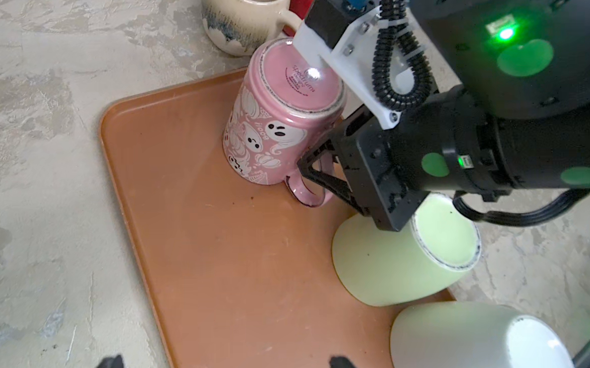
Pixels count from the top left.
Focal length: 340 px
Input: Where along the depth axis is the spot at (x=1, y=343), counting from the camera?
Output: ~23.1 cm.
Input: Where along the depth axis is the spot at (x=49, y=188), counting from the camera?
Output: ~27.8 cm.
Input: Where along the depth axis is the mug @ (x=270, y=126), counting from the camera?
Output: ~27.2 cm.
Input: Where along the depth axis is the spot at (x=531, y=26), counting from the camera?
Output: ~12.7 cm.
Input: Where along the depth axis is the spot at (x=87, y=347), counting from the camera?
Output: ~25.3 cm.
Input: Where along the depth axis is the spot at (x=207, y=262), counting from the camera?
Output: ~30.9 cm.
